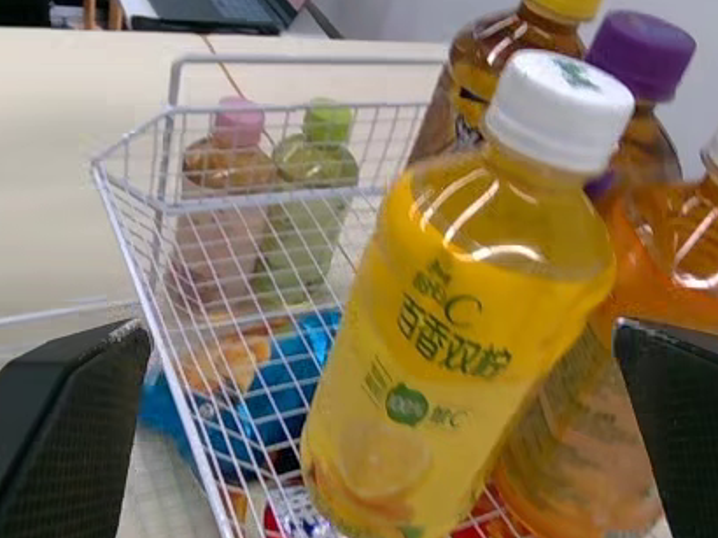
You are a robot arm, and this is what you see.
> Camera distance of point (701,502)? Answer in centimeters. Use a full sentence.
In camera coordinates, point (701,502) has a depth of 8.2 cm.
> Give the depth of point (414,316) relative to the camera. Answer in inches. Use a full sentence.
Looking through the camera, point (414,316) is about 7.2 in away.
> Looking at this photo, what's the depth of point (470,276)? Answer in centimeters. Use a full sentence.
Point (470,276) lies at roughly 16.9 cm from the camera.
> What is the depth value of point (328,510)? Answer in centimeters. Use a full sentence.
Seen from the camera, point (328,510) lies at a depth of 24.4 cm.
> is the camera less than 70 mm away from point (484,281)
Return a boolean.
False
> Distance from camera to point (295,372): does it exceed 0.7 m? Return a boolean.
False
